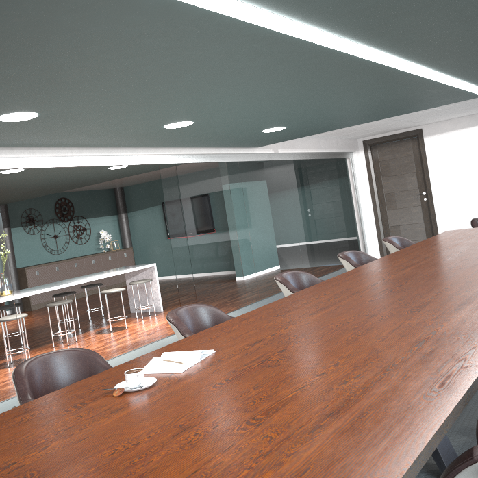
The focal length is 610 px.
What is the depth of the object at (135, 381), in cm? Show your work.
Endpoints: (114, 388), (156, 380)
Real span: about 15.0 cm
Apparent span = sqrt((156 - 114)^2 + (388 - 380)^2) = 43 px
Distance from the camera = focal length * real span / apparent span = 610 * 15.0 / 43 = 212.8 cm
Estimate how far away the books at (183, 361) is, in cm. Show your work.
Endpoints: (143, 371), (214, 351)
Real span: about 28.7 cm
Apparent span = sqrt((214 - 143)^2 + (371 - 351)^2) = 74 px
Distance from the camera = focal length * real span / apparent span = 610 * 28.7 / 74 = 236.6 cm
